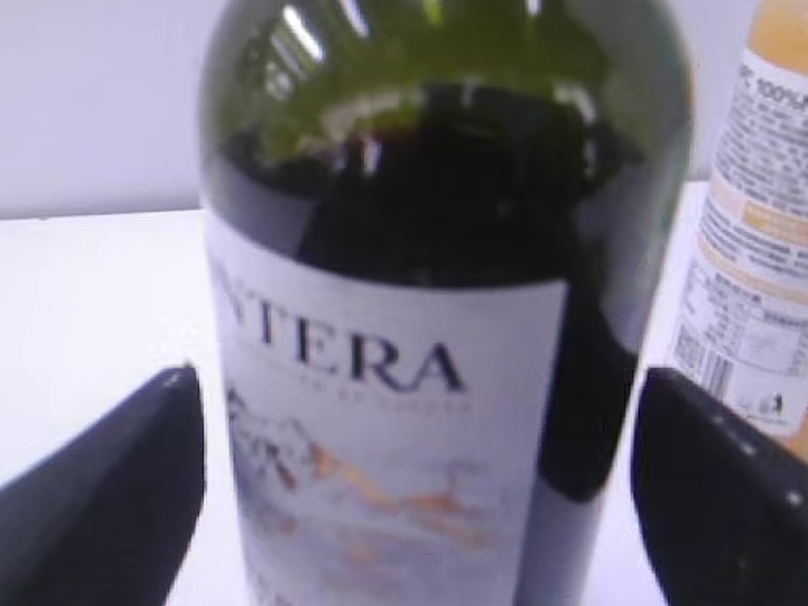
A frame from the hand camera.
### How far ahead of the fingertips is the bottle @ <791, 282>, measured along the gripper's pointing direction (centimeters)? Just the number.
7.0

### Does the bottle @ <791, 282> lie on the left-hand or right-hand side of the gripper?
right

